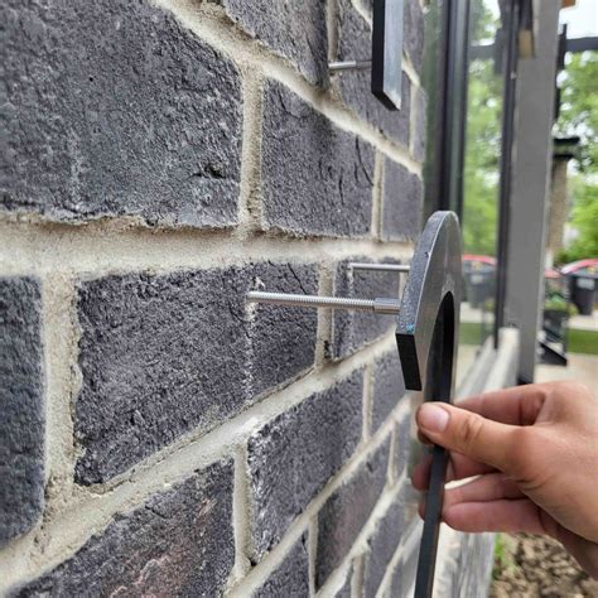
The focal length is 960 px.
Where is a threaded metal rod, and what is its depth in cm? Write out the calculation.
Position in the image: (326, 302)
Edges: (246, 297), (398, 307)
Apparent span = √((398 - 246)² + (307 - 297)²) = 152 px
Physical span ≈ 8.0 cm
Depth = focal length · physical span / apparent span = 960 · 8.0 / 152 = 50.5 cm
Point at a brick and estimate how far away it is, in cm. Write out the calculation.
Position in the image: (181, 357)
Edges: (75, 418), (314, 281)
Apparent span = √((314 - 75)² + (418 - 281)²) = 275 px
Physical span ≈ 12.8 cm
Depth = focal length · physical span / apparent span = 960 · 12.8 / 275 = 44.7 cm
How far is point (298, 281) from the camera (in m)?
0.561
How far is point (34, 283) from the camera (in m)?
0.383
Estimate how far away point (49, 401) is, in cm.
39.1
